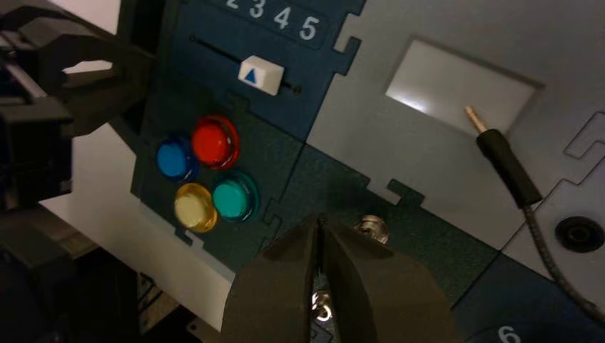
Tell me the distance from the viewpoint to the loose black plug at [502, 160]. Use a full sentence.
The loose black plug at [502, 160] appears at a camera distance of 102mm.
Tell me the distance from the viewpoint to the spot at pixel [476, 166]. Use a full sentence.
The spot at pixel [476, 166] appears at a camera distance of 124mm.
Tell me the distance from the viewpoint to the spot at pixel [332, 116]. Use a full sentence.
The spot at pixel [332, 116] appears at a camera distance of 144mm.
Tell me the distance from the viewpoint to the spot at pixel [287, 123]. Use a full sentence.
The spot at pixel [287, 123] appears at a camera distance of 155mm.
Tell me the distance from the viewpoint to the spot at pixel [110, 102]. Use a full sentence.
The spot at pixel [110, 102] appears at a camera distance of 163mm.
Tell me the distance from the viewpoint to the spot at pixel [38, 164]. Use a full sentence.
The spot at pixel [38, 164] appears at a camera distance of 103mm.
